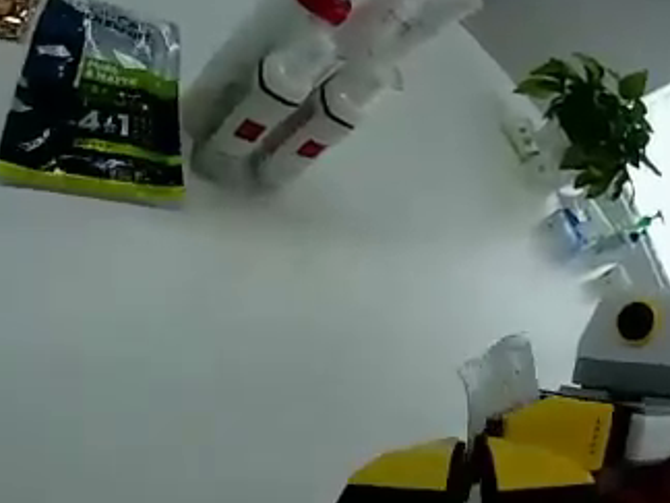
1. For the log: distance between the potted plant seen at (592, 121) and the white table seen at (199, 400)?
956 millimeters
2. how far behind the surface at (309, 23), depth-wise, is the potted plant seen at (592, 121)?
613 millimeters
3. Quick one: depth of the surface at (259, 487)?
205 millimeters
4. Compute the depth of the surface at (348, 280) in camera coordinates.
334 millimeters
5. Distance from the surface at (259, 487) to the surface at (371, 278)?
194 millimeters
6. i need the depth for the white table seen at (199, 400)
209 millimeters
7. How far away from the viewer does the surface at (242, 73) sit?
231 millimeters
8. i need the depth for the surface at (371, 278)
354 millimeters
